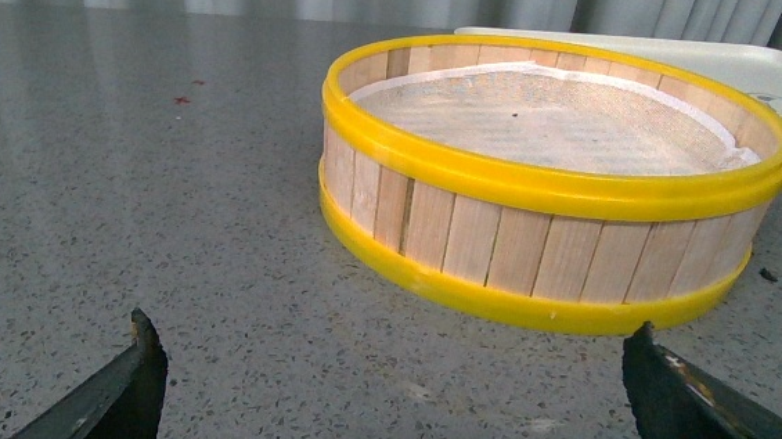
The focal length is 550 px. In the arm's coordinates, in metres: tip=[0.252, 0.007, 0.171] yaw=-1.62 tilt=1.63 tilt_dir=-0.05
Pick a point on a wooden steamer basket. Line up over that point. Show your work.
Wooden steamer basket: at (537, 247)
Spot straight below the gripper: below the image
Error right in the image ≈ 0.066 m
Error up in the image ≈ 0.098 m
Image right, in the arm's axes = (cos(yaw), sin(yaw)) = (cos(-1.62), sin(-1.62)) = (-0.049, -0.999)
Image up, in the arm's axes = (-sin(yaw), cos(yaw)) = (0.999, -0.049)
Move = error right × image right + error up × image up = 0.066 × (-0.049, -0.999) + 0.098 × (0.999, -0.049) = (0.095, -0.071) m
Target = tip + move = (0.252, 0.007) + (0.095, -0.071) = (0.347, -0.064) m
Distance to move = √(0.095² + (-0.071)²) = 0.119 m
Already lined up (within 0.02 m)? 0.119 ≥ 0.02, so no
